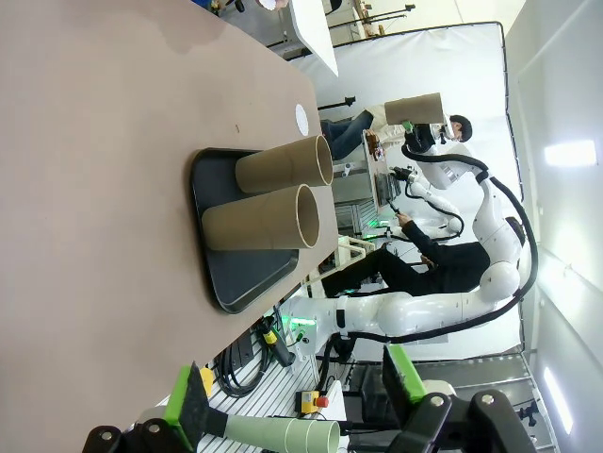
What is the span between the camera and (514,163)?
8.938 ft

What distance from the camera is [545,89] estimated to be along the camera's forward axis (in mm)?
2301

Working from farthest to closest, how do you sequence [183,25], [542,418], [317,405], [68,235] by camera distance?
[542,418] > [317,405] > [183,25] > [68,235]

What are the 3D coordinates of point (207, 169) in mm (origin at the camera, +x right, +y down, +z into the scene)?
(-132, -97, 498)

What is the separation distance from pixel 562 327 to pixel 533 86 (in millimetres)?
2378

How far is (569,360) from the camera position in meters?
2.340

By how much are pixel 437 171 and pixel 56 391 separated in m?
1.064

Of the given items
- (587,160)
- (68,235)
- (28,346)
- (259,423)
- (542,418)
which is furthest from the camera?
(542,418)

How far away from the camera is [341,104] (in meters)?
2.726

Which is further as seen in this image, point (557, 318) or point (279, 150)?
point (557, 318)

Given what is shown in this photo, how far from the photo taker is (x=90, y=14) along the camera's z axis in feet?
0.921

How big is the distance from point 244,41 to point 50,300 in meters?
0.626

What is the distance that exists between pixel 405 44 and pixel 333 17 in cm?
133.4

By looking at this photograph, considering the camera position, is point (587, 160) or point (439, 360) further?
point (439, 360)

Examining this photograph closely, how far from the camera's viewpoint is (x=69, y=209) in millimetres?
274

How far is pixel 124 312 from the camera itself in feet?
1.076

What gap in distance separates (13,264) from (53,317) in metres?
0.061

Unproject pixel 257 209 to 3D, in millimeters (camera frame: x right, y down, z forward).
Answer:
(-47, -30, 427)

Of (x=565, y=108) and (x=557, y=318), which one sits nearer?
(x=565, y=108)

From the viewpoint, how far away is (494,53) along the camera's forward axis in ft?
7.774

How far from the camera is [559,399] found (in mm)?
2415

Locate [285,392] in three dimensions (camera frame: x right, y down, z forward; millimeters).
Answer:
(-33, 498, 1002)
